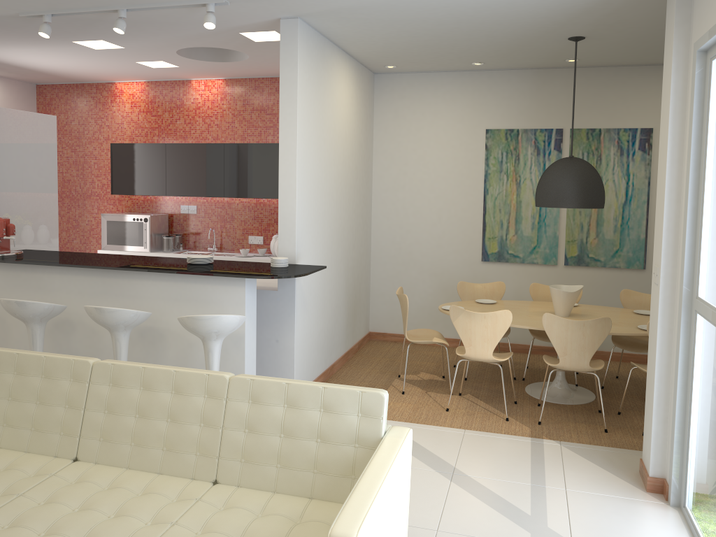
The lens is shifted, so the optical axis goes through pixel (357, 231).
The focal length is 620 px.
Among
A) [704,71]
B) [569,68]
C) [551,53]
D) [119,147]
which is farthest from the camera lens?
[119,147]

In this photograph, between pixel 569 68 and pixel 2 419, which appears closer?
pixel 2 419

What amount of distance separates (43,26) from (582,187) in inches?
181

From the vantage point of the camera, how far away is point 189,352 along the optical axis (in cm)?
468

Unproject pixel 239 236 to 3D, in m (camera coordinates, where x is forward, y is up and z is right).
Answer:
(7.93, -0.06, -1.52)

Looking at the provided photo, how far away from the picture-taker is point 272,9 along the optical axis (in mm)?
4735

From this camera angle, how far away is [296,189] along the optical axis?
16.5 feet

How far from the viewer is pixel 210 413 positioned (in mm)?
2996

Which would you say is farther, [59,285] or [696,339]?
[59,285]

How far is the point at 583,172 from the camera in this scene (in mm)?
5311

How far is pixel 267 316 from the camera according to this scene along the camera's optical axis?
17.0 ft

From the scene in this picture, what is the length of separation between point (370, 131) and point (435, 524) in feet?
15.5

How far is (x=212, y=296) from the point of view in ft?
15.1

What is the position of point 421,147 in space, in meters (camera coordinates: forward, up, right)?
(7.22, 0.98, 0.74)

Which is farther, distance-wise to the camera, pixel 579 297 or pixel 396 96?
pixel 396 96

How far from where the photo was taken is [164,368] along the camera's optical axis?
3.12 meters

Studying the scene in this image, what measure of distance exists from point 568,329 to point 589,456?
3.06 feet

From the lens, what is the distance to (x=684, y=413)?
11.9ft

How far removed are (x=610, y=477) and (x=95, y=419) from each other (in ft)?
10.4

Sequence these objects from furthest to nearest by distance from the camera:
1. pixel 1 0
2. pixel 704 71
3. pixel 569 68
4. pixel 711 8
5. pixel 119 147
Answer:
pixel 119 147, pixel 569 68, pixel 1 0, pixel 704 71, pixel 711 8

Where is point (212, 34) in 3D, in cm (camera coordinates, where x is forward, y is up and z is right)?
(557, 178, -131)

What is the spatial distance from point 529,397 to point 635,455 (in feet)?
4.16

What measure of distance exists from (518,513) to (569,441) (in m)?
1.23
